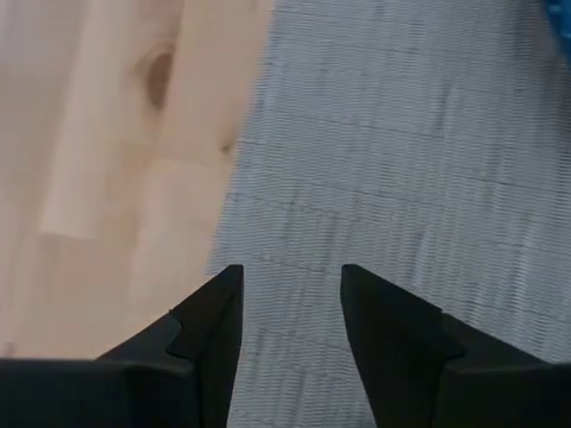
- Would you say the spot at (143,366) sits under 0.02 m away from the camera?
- No
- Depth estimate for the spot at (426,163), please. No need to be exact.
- 0.14 m
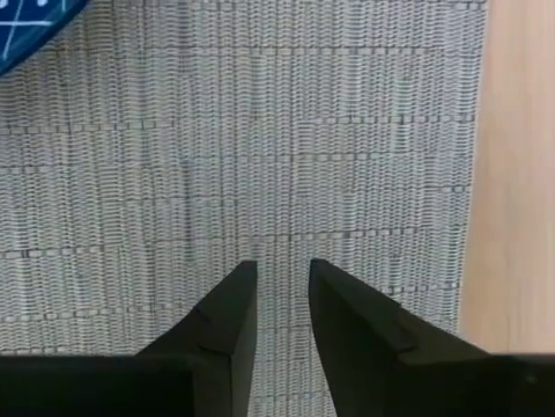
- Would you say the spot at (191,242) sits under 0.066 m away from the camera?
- No
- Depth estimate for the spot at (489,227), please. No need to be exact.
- 0.13 m
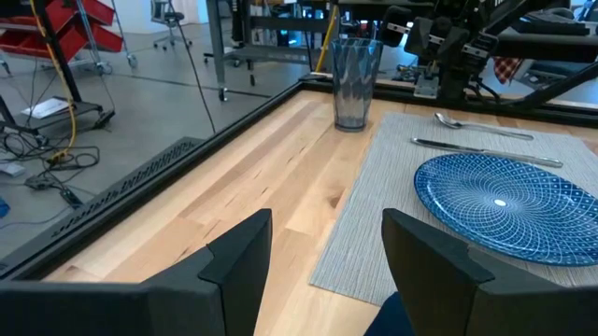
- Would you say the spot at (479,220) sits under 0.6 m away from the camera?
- Yes
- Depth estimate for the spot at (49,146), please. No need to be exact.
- 2.21 m
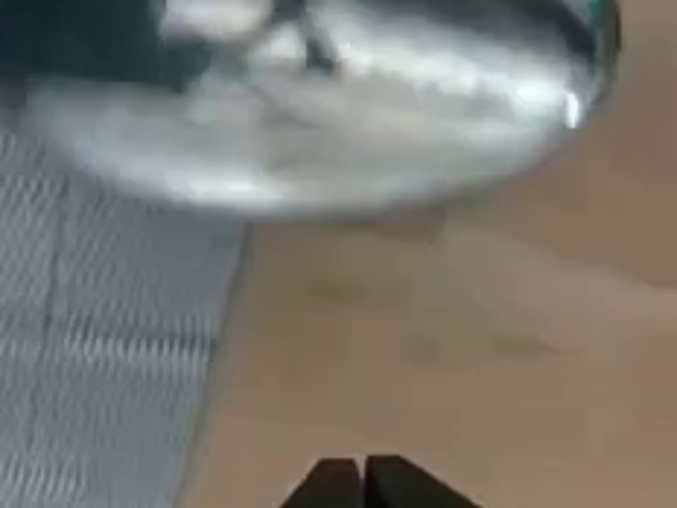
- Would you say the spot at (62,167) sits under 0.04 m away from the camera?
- No
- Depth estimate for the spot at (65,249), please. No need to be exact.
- 0.10 m
